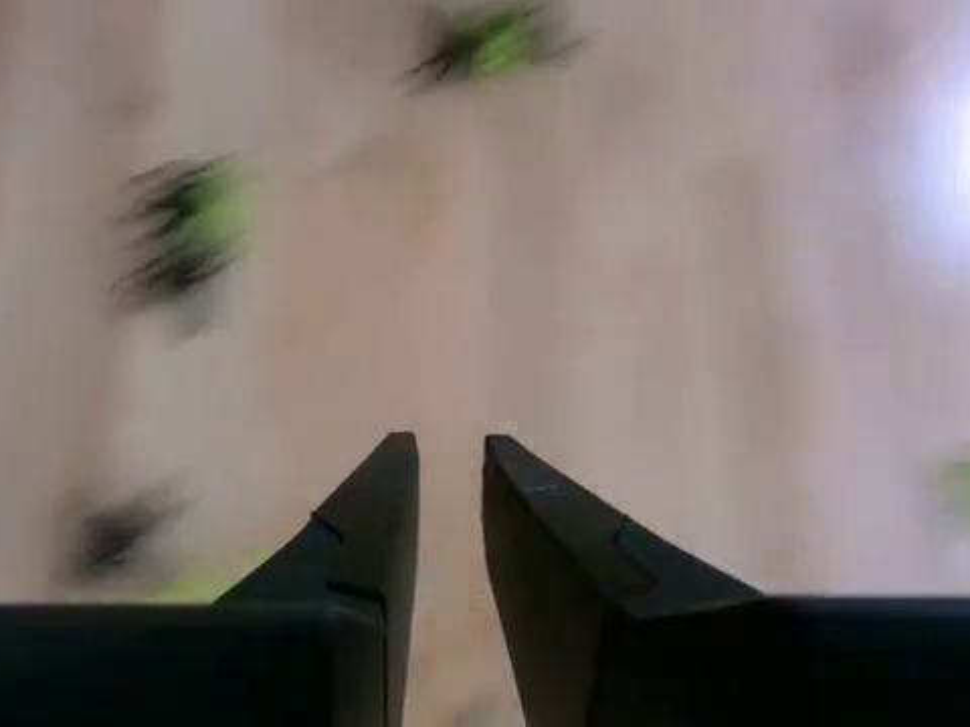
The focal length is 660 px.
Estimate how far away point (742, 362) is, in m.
0.198
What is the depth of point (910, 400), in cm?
19.9
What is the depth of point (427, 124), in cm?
20.7
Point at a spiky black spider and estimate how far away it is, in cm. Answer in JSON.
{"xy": [186, 215], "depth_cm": 18.9}
